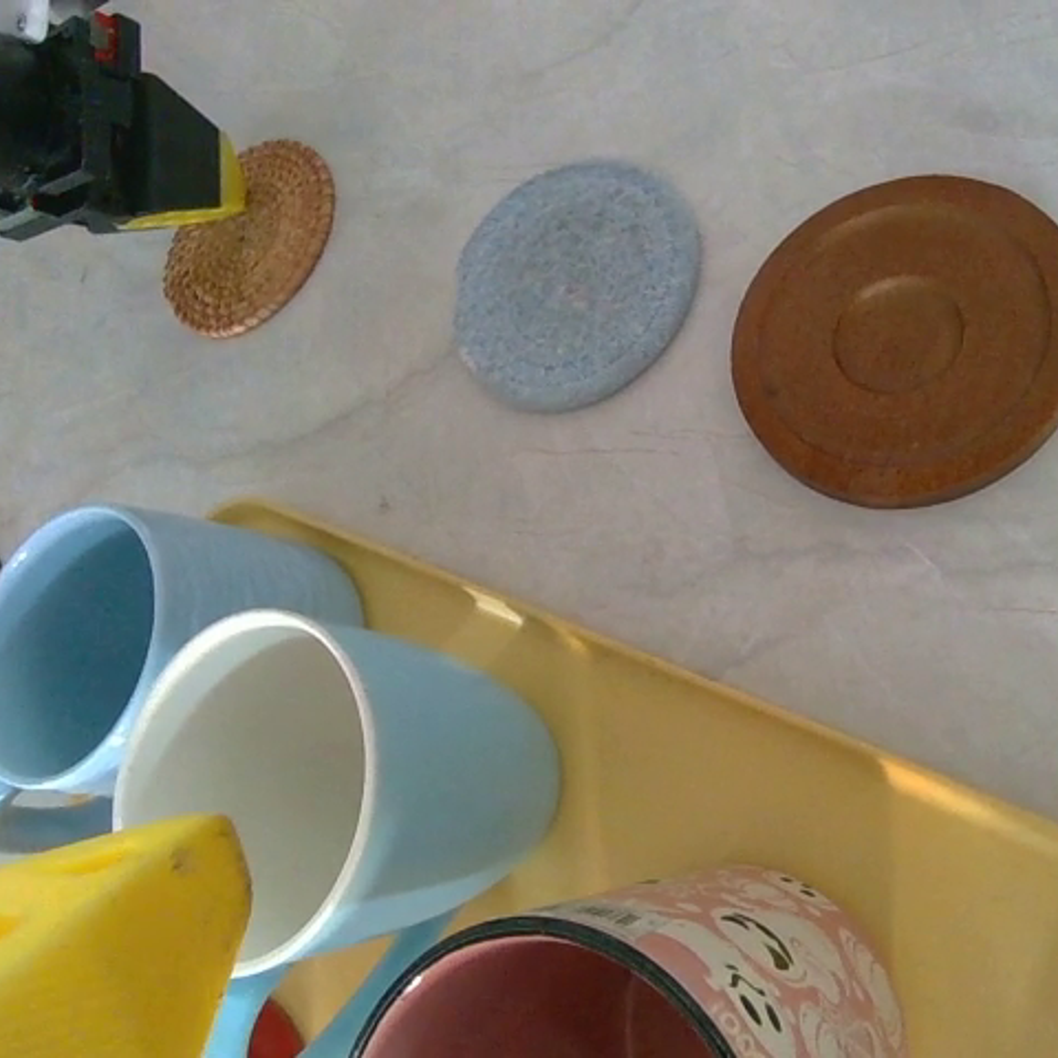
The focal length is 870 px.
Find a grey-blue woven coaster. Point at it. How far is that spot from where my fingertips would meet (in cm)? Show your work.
Where the fingertips would meet: at (671, 858), depth ≈ 9.3 cm
Grey-blue woven coaster: at (576, 274), depth ≈ 33.1 cm
Ahead = object depth - fingertip depth = 33.1 - 9.3 = 23.8 cm
Right of the fingertips ≈ -3.3 cm
Down from the fingertips ≈ -13.3 cm
Distance = sqrt(ahead^2 + right^2 + down^2) = sqrt(23.8^2 + (-3.3)^2 + (-13.3)^2) = 27.5 cm
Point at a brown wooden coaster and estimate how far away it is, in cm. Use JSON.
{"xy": [911, 342], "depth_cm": 26.9}
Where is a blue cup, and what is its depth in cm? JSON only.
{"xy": [106, 589], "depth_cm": 31.3}
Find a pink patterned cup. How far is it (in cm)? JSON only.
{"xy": [728, 959], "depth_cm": 15.6}
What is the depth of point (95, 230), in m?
0.378
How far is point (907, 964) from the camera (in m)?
0.228
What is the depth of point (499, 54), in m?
0.391
